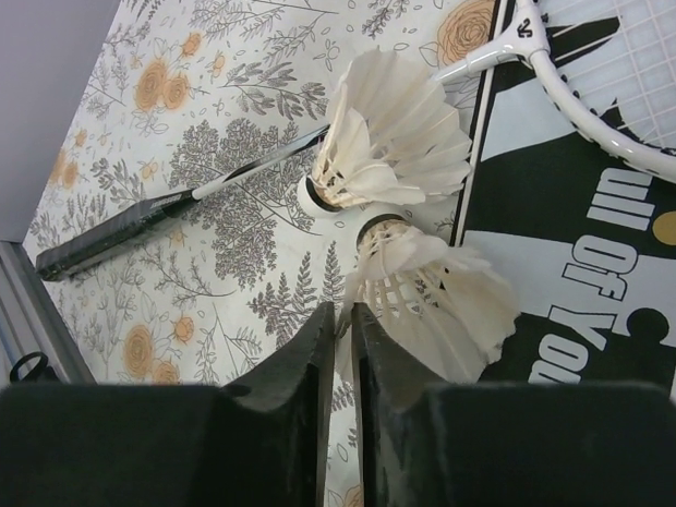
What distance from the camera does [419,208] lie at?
205 mm

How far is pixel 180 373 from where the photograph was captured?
287 mm

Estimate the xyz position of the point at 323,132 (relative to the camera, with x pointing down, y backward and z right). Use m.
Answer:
(-0.066, -0.233, -0.008)

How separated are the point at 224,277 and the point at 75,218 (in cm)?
22.5

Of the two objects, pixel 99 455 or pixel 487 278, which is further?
pixel 487 278

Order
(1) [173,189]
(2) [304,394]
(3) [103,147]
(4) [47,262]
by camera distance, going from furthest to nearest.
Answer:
(3) [103,147] > (4) [47,262] > (1) [173,189] > (2) [304,394]

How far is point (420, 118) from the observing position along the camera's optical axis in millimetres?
181

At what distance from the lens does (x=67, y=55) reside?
45.5 cm

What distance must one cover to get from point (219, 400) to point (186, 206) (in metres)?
0.267

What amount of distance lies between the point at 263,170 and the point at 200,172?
0.209 feet

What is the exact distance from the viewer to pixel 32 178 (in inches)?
19.38

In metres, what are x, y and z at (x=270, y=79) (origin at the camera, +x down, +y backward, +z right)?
(-0.113, -0.278, -0.043)

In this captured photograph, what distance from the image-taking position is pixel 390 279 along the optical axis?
0.519 ft

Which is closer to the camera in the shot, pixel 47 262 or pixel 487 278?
pixel 487 278

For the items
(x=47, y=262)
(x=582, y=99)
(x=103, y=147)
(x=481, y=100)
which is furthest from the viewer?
(x=103, y=147)

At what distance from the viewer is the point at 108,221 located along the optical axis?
0.322 meters

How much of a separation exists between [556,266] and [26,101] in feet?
1.742

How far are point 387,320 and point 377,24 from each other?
6.74 inches

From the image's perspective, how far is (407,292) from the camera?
0.520 feet

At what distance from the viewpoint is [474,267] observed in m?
0.148

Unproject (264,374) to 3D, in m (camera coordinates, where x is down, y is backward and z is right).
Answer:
(0.024, -0.085, -0.015)

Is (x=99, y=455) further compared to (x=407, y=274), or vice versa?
(x=407, y=274)

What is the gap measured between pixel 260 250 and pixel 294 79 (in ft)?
0.355
